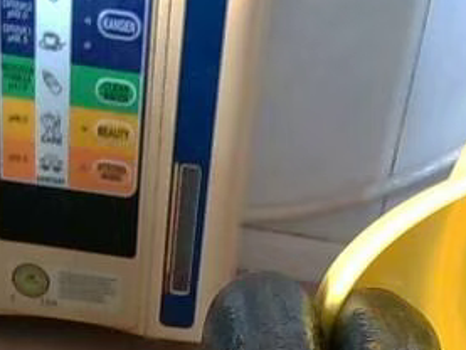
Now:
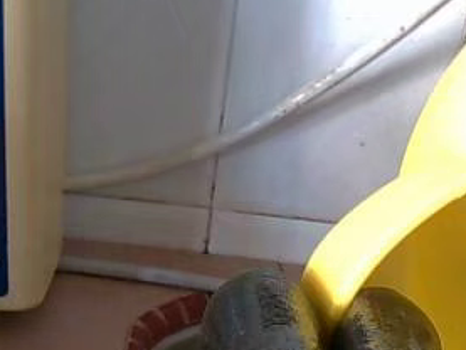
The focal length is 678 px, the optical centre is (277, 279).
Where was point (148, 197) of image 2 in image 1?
[314, 234]
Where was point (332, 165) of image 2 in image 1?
out of view
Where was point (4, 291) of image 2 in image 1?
[190, 323]
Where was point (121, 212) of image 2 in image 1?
[287, 247]
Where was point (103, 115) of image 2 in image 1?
[279, 153]
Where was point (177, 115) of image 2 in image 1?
[350, 155]
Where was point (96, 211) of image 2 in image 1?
[263, 244]
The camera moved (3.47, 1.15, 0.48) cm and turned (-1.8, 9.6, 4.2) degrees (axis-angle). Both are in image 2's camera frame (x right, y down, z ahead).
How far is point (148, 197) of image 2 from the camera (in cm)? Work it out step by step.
In image 1: (314, 234)
Lens distortion: small
Corrected for the turn = (314, 234) rotated by (1.8, -9.6, -4.2) degrees = (196, 214)
Shift in x = 196 - 148 = 48 px
Pixels from centre = 196 - 277 = -81 px
Depth = (focal length × move right - pixels from centre × move ahead) / shift = (678 × 3.47 - (-81) × 0.48) / 48 = (2352.66 - (-38.88)) / 48 = 2391.54 / 48 = 49.8 cm
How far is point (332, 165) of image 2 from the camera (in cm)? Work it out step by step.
In image 1: out of view, so can't triangulate
Depth by eye ≈ 50.8 cm
